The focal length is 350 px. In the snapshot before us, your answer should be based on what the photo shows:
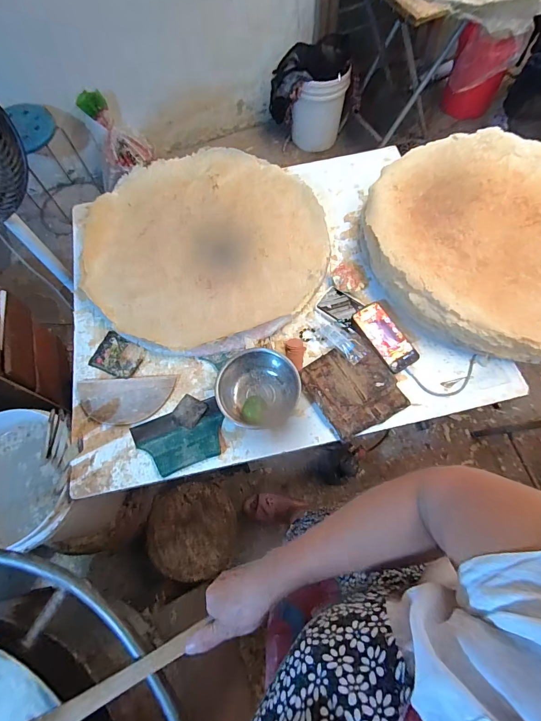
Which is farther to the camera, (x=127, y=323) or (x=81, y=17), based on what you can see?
(x=81, y=17)

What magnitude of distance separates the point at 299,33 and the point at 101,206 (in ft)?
5.253

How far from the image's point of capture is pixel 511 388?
28.62 inches

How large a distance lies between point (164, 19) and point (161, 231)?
1.340 meters

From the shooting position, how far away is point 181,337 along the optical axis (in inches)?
30.59

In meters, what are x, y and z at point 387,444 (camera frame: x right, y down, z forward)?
(0.454, 0.328, 1.362)

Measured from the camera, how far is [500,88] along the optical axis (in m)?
1.988

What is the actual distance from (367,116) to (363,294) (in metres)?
1.683

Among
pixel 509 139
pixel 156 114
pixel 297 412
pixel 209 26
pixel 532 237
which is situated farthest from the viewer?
pixel 156 114

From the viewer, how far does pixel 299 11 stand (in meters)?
1.680

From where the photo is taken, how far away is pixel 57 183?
75.53 inches

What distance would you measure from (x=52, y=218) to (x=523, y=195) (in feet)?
6.893

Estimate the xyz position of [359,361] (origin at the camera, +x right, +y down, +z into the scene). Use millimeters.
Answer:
(192, 2, 757)

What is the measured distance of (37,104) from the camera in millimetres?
1570

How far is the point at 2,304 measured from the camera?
3.814ft

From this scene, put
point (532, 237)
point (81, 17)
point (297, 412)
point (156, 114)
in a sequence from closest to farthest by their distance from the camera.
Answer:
point (297, 412), point (532, 237), point (81, 17), point (156, 114)

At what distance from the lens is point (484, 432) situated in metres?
1.361

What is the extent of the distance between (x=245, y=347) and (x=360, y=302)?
0.958 feet

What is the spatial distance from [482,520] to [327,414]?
0.451m

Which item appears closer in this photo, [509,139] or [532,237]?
[532,237]

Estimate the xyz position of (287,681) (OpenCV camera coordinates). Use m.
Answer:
(0.013, 0.231, 0.251)

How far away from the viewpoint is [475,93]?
199.8 centimetres

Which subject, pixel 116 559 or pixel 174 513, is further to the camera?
pixel 116 559
